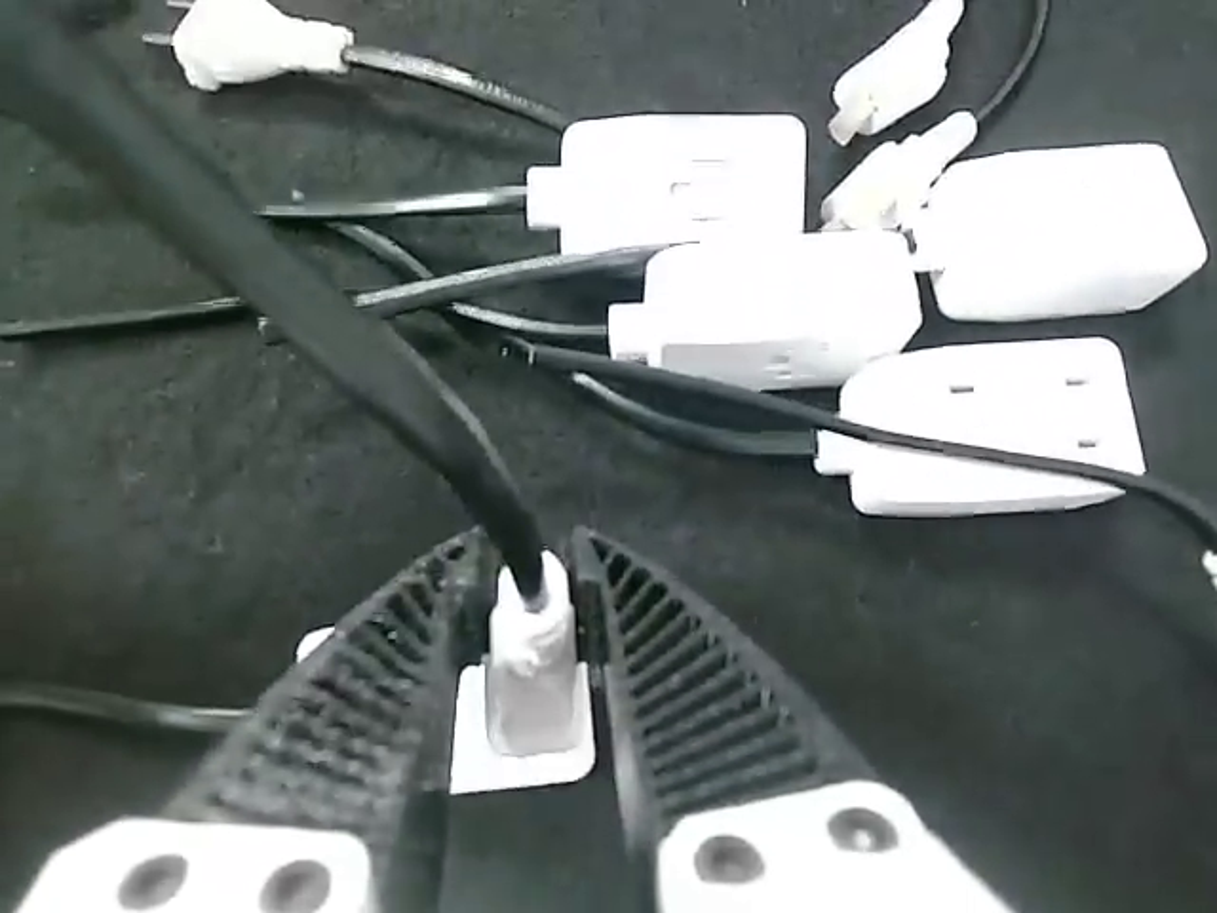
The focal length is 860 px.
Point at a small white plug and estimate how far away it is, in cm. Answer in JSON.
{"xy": [231, 42], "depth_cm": 22.6}
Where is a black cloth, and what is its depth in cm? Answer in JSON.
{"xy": [200, 505], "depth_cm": 19.3}
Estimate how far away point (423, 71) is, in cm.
21.9
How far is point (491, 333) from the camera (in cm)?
20.0
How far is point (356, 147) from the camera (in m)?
0.223
